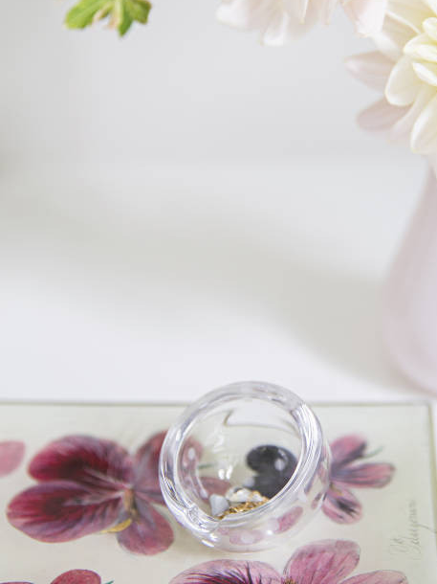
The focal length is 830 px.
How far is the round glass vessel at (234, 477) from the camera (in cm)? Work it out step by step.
Edge pixels: (158, 466), (329, 466)
Physical span ≈ 8.1 cm
Span in the image = 329 - 158 = 171 px
Depth = focal length · physical span / span in the image = 830 · 8.1 / 171 = 39.3 cm
